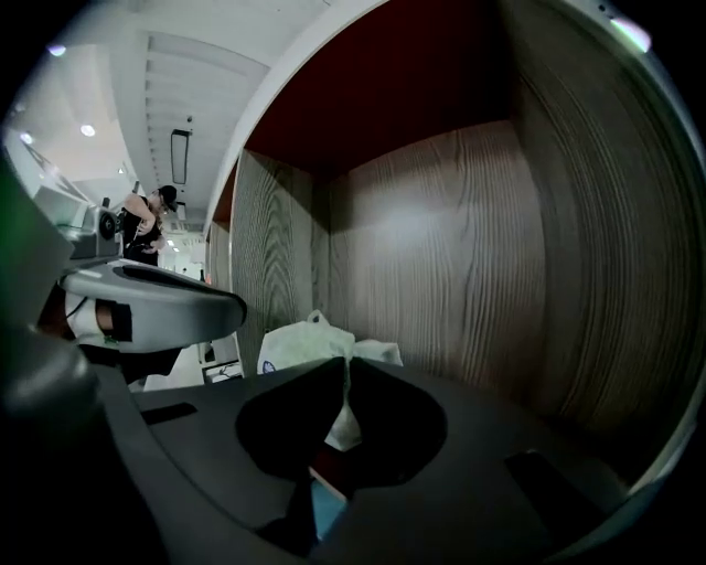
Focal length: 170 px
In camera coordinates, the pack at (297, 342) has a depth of 13 cm.
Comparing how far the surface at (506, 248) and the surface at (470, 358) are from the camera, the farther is the surface at (470, 358).
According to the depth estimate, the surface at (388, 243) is 18 cm from the camera.
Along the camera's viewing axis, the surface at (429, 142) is 14 cm out.
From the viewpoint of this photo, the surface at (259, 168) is 15 cm away.
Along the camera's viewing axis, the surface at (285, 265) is 19 cm out.
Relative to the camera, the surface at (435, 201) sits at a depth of 14 cm.
